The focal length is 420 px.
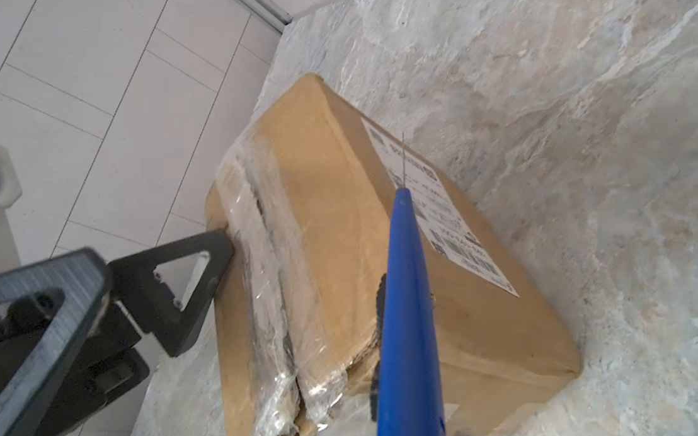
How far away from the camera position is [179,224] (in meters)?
0.771

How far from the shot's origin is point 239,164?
0.281 meters

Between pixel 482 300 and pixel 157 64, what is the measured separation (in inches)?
27.85

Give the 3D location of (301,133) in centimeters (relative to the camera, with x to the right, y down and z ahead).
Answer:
(-2.5, -4.4, 24.5)

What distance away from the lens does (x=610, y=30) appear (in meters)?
0.299

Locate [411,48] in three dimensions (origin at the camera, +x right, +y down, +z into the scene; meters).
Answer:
(0.073, -0.180, 0.482)

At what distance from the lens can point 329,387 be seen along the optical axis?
0.538ft

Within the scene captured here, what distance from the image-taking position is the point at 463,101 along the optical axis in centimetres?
38.9

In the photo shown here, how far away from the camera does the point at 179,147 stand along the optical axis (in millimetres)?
761

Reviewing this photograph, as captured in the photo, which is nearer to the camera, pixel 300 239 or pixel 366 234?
pixel 366 234

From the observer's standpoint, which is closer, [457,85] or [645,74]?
[645,74]

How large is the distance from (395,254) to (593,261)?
19.6cm

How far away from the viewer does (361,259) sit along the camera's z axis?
0.589 ft

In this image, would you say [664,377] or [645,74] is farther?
[645,74]

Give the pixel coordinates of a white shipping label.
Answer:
(436,208)

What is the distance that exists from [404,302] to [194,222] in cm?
73.5

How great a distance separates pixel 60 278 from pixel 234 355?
0.087 m

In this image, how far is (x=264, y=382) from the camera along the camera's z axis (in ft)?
0.629
